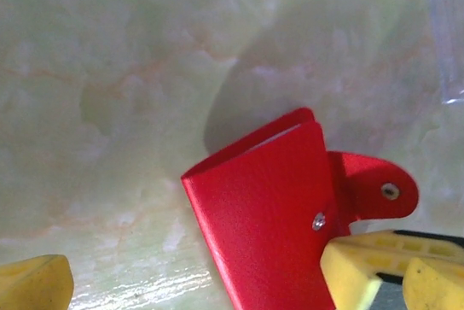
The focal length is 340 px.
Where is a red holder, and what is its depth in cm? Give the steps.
Pixel: (258, 194)
Opposite edges: (219, 270), (401, 169)
Size in pixels = √((401 − 219)² + (270 − 169)²) = 208 px
Actual size ≈ 10.1 cm
Depth = focal length × actual size ÷ size in pixels = 340 × 10.1 ÷ 208 = 16.5 cm
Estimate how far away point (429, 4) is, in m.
0.241
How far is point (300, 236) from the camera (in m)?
0.168
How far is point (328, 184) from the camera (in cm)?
17.4
